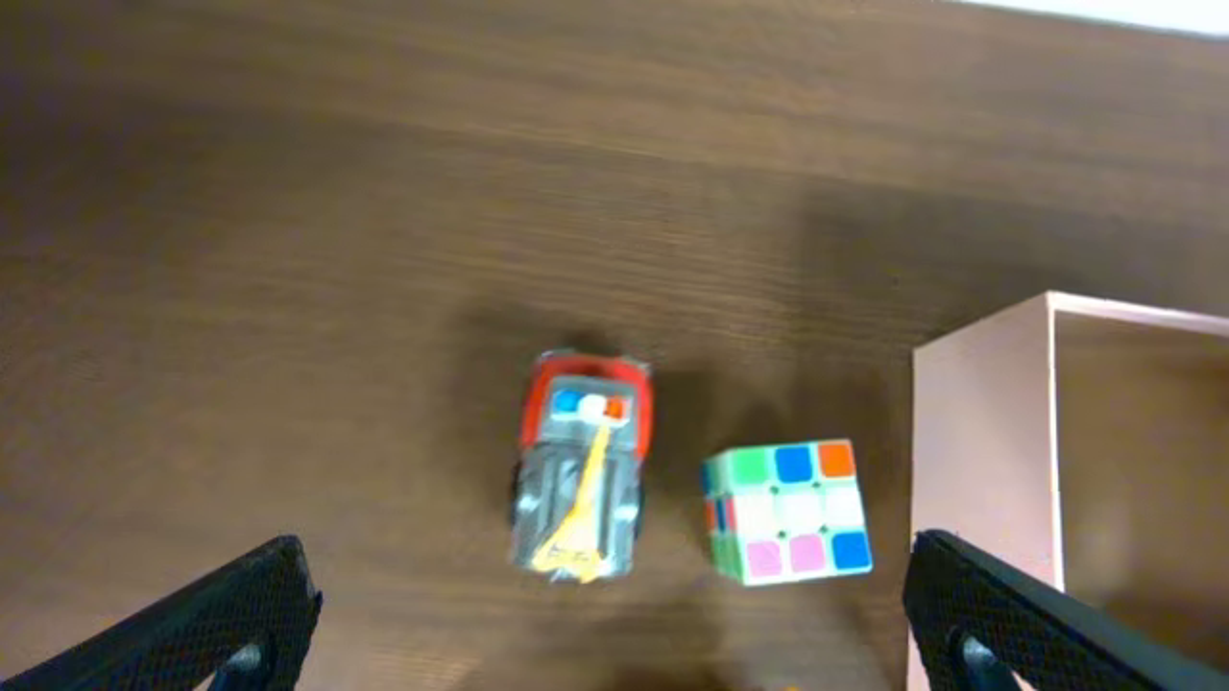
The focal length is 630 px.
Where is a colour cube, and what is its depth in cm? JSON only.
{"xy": [786, 509], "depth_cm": 26.6}
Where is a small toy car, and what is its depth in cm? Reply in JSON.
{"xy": [582, 467], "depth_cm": 25.1}
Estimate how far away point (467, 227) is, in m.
0.351
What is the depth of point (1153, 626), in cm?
31.8
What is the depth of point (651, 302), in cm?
34.7
